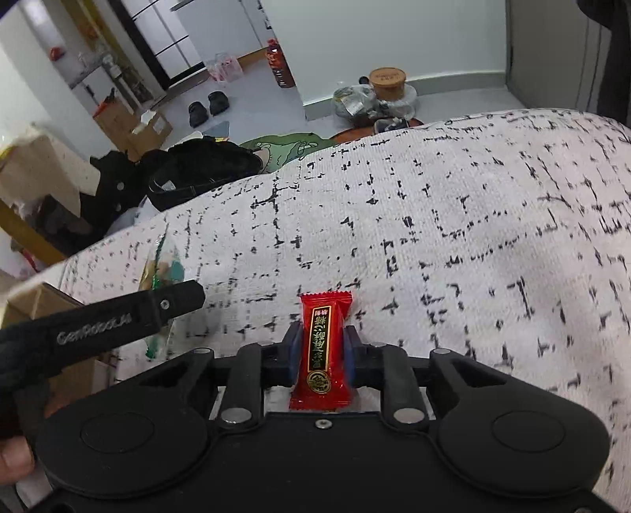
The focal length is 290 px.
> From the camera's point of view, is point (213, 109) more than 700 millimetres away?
yes
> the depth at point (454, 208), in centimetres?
About 18.2 centimetres from the camera.
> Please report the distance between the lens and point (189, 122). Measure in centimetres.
About 159.3 centimetres from the camera.
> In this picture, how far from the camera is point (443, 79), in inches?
38.5 inches from the camera.
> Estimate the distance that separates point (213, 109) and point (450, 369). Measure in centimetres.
About 179.6 centimetres.
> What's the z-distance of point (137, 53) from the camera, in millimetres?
About 1897 millimetres from the camera.
